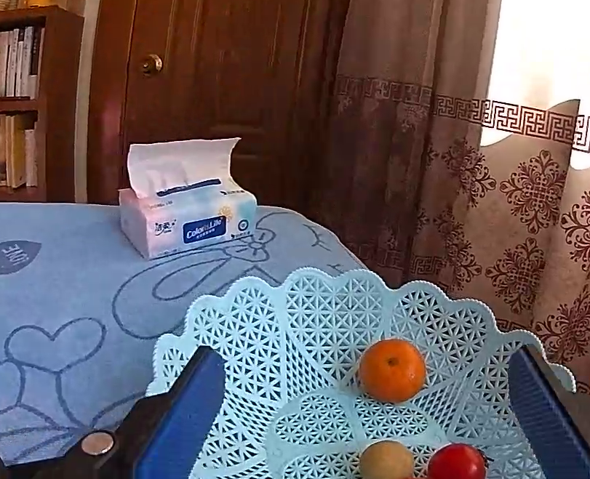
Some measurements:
Which is nearer to the camera, would you say: the point at [409, 233] or the point at [272, 307]?
(A) the point at [409, 233]
(B) the point at [272, 307]
B
Please report the distance between the lens and the point at [504, 72].
(A) 67.3 cm
(B) 135.0 cm
A
Is the distance from the camera to the point at [159, 361] smaller than the distance from the camera to the point at [380, 122]?
(A) Yes
(B) No
A
